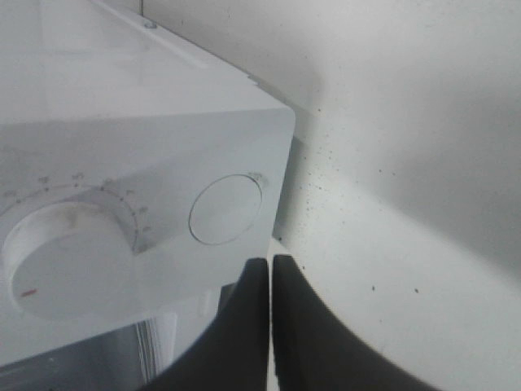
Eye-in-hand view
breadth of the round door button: 3.4 cm
